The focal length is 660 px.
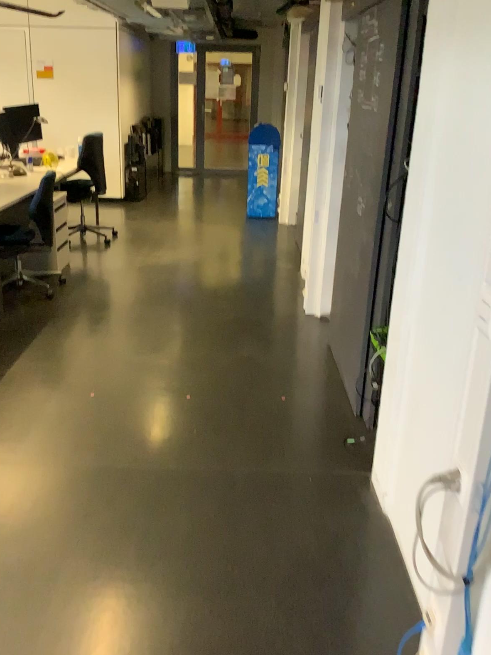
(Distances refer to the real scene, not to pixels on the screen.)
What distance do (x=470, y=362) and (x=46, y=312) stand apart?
141 inches

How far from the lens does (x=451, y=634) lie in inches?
62.7

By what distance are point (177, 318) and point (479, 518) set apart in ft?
10.8

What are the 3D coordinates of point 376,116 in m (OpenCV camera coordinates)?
(0.58, -0.94, 2.96)

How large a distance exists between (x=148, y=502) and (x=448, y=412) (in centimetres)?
124

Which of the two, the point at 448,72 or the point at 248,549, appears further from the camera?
the point at 248,549

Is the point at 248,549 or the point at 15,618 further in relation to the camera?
the point at 248,549

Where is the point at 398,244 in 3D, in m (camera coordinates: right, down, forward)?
(0.60, -0.33, 2.62)

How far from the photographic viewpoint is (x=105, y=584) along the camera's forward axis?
84.3 inches

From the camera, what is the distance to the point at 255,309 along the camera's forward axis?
4827 mm

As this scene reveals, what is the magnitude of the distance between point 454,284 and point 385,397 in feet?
2.63

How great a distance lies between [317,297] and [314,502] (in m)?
2.30

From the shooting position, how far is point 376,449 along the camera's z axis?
2.68 meters

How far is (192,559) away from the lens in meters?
2.28

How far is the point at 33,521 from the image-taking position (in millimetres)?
2421

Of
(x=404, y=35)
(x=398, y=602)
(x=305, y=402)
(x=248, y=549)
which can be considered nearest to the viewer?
(x=398, y=602)

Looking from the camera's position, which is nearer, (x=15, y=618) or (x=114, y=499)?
(x=15, y=618)

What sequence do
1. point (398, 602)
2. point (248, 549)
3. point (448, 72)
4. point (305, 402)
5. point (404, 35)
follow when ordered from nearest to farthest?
1. point (448, 72)
2. point (398, 602)
3. point (248, 549)
4. point (404, 35)
5. point (305, 402)

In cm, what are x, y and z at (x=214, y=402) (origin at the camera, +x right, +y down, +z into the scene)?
(-16, 39, 342)

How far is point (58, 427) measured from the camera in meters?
3.09

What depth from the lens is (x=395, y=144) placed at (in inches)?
106

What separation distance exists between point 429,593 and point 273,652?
509mm

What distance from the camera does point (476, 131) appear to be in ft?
5.67
